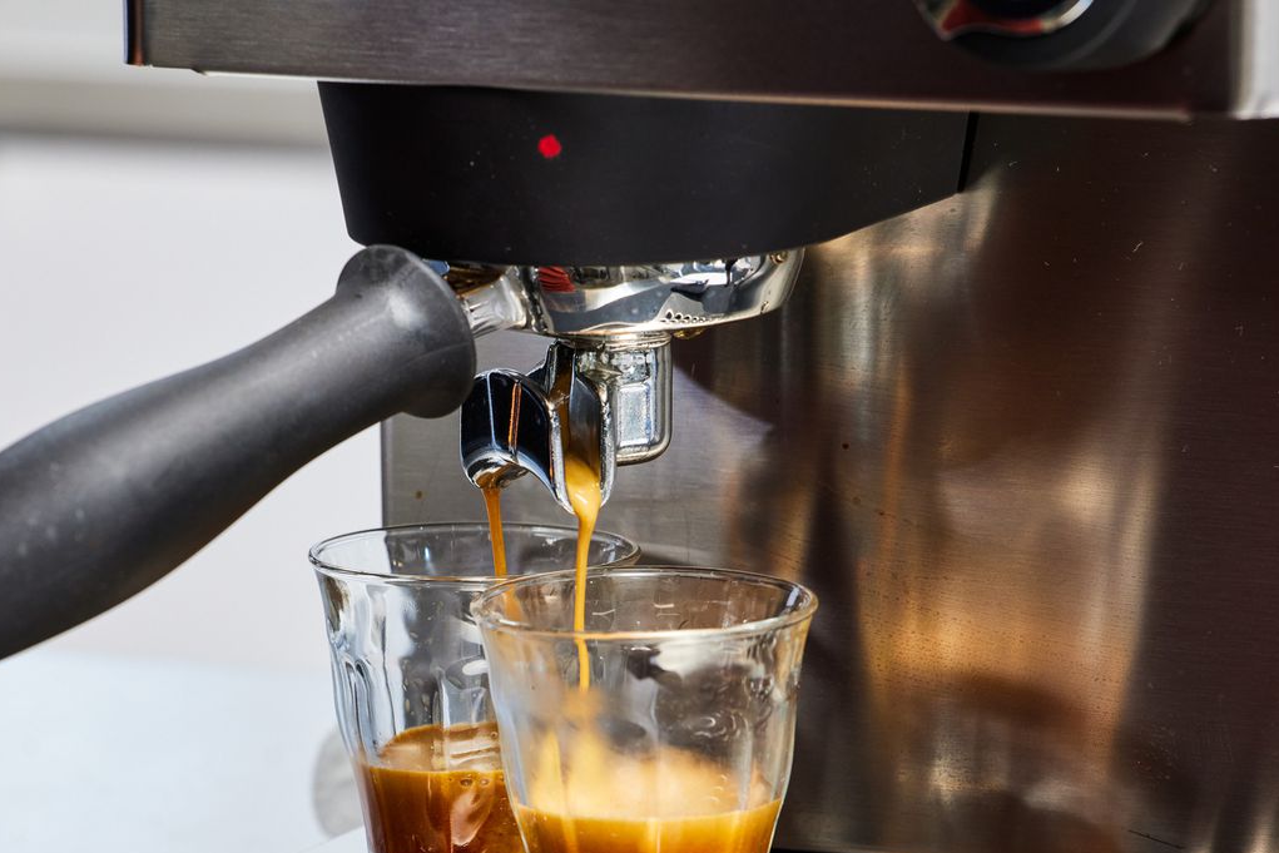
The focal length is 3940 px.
<question>Estimate how far from the lens the glass rim at pixel column 645, row 634 is.</question>
<answer>71.7 cm</answer>
<question>distance from camera to the clear drinking glass at pixel column 645, row 754?</question>
<answer>72.8 cm</answer>
<question>Find the distance between the spot at column 459, row 827 and the camera.</question>
<answer>79.3 cm</answer>
<question>Estimate the distance between the camera and the spot at column 1140, row 366.</question>
<answer>79.2 cm</answer>
<question>Of the two, the spot at column 580, row 84 and the spot at column 898, row 787, which is closest to the camera?</question>
<answer>the spot at column 580, row 84</answer>
<question>How far is the spot at column 459, row 827 from the clear drinking glass at pixel column 645, row 754?</question>
<answer>7.6 cm</answer>
